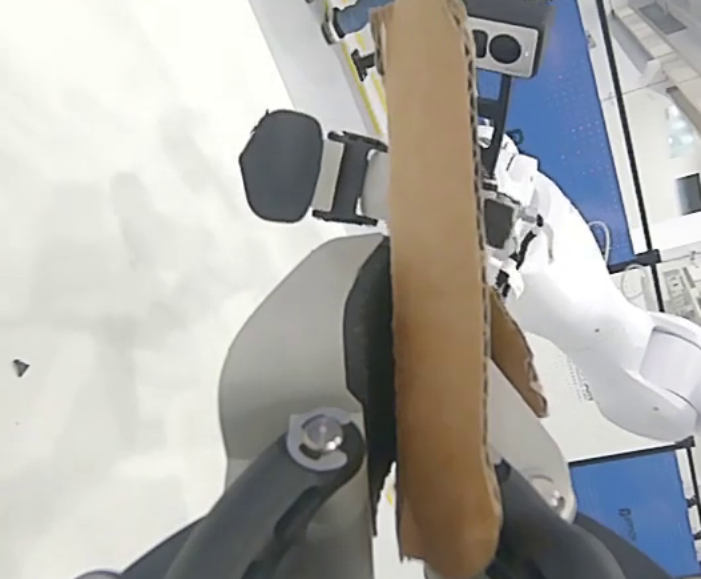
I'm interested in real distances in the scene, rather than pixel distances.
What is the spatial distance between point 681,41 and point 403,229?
740.7 centimetres

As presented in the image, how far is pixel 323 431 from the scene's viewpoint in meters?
0.09

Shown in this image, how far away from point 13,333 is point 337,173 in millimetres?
176

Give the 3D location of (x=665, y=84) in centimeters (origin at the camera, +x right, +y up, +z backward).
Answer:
(315.6, 205.8, -612.9)

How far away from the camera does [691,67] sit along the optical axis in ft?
20.14

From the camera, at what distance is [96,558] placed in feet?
1.00

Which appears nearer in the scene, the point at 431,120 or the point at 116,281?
the point at 431,120

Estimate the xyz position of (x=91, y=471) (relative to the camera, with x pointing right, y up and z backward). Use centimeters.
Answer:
(-12.6, -8.9, -31.5)

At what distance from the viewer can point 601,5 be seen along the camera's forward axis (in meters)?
2.88

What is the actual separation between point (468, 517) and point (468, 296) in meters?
0.03

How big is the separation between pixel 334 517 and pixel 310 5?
2964 millimetres

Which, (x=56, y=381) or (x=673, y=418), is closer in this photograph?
(x=56, y=381)

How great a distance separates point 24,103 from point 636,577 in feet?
1.15

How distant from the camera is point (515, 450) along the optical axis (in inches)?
3.90

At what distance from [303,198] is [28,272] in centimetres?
14.0

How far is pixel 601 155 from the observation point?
313.1cm

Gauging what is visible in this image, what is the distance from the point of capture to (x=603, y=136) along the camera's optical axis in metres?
3.08

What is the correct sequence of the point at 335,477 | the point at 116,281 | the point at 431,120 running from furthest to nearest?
the point at 116,281 → the point at 431,120 → the point at 335,477

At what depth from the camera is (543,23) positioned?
329 millimetres

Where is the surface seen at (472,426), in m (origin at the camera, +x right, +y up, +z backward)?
(0.018, -0.020, -0.090)

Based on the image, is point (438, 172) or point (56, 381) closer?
point (438, 172)

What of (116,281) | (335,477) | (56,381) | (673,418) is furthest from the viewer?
(673,418)

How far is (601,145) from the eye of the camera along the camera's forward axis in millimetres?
3111
